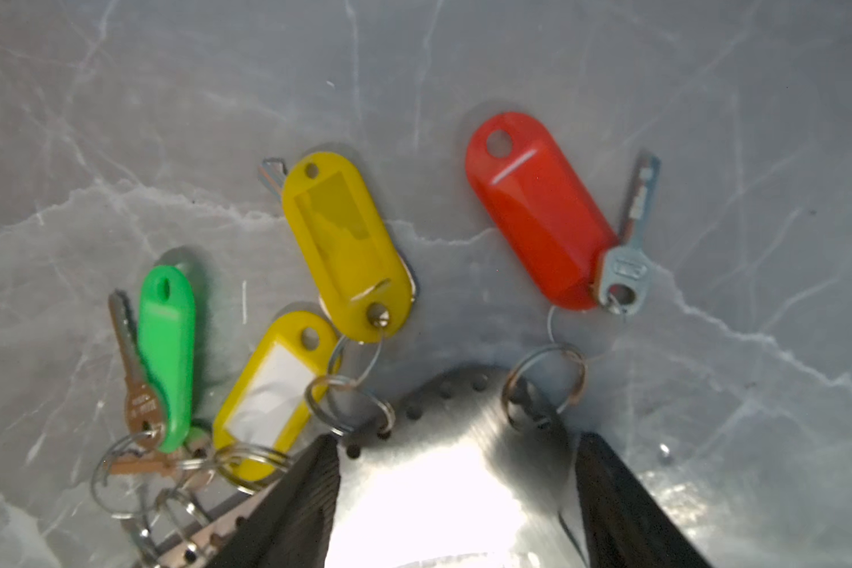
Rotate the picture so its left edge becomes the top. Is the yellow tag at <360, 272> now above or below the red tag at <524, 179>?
above
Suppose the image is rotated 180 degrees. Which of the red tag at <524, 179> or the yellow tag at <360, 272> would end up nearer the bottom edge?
the red tag
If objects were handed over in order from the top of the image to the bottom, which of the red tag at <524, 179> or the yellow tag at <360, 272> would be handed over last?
the yellow tag
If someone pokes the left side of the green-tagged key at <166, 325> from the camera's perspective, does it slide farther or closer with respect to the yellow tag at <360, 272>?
closer
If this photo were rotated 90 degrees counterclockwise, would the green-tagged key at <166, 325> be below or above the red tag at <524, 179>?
below
